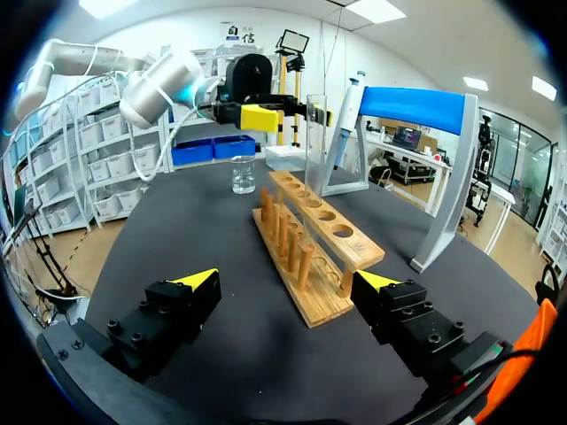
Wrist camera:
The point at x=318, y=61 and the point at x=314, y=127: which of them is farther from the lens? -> point at x=318, y=61
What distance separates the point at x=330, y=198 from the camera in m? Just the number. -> 0.433
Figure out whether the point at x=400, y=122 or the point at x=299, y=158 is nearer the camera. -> point at x=299, y=158
